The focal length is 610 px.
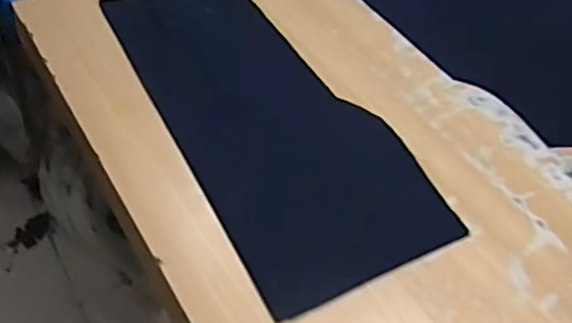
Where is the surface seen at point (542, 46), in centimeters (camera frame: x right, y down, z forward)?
(53.5, -23.9, 125.5)

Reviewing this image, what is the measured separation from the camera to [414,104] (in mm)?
1111

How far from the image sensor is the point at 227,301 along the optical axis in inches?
32.35

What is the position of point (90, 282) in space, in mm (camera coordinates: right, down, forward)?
(-517, 319, 1630)

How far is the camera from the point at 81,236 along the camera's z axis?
1.60m

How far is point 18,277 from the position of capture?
168.0 centimetres

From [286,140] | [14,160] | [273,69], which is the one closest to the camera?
[286,140]

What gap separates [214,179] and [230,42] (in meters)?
0.35

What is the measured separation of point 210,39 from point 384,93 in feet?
1.19

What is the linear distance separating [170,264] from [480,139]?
574 millimetres

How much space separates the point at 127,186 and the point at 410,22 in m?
0.74

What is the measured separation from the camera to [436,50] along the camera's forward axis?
127.5cm

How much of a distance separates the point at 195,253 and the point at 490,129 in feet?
1.88

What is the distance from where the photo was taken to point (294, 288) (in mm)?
845

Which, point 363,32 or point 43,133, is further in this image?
point 43,133

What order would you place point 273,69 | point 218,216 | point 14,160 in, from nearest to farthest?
point 218,216 < point 273,69 < point 14,160

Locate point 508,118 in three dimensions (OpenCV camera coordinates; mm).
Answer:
(406, -80, 1103)

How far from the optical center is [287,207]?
942 mm

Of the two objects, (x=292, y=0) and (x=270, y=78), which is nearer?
(x=270, y=78)

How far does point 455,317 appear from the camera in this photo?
32.83 inches

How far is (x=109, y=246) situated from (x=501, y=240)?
3.420 ft

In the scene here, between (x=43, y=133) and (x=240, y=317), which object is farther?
(x=43, y=133)

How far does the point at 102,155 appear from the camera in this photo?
98.3 cm
